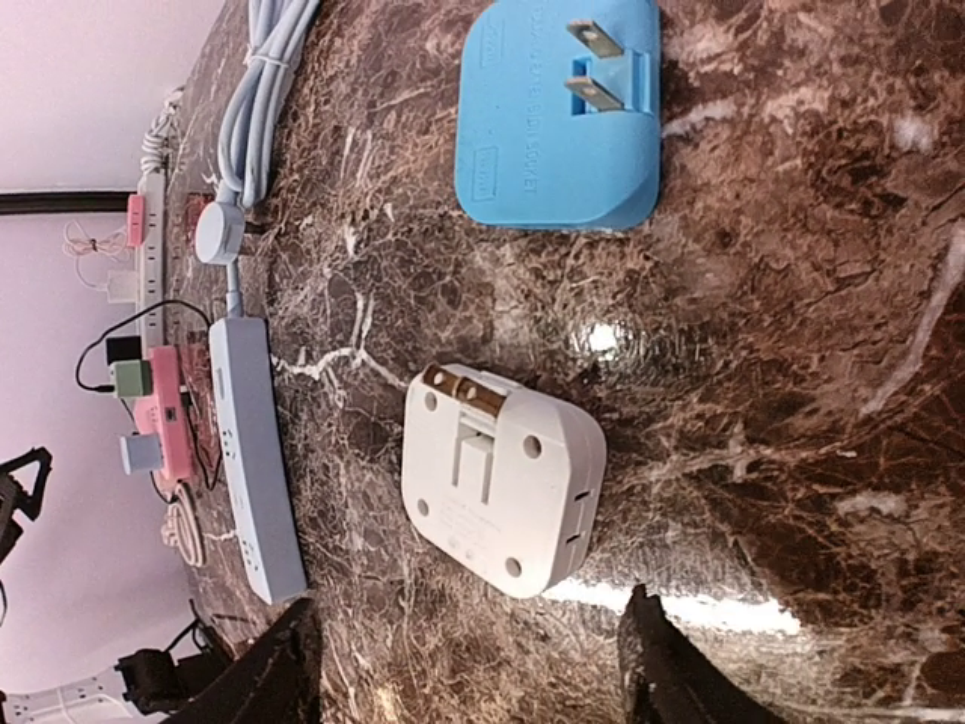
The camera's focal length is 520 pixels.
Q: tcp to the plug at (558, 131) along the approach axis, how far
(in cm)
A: 5.9 cm
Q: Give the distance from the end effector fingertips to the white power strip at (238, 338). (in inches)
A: 9.2 in
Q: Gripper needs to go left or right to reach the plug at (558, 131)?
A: Right
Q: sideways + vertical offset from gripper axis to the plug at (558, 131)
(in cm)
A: 2.0 cm right / 8.8 cm up
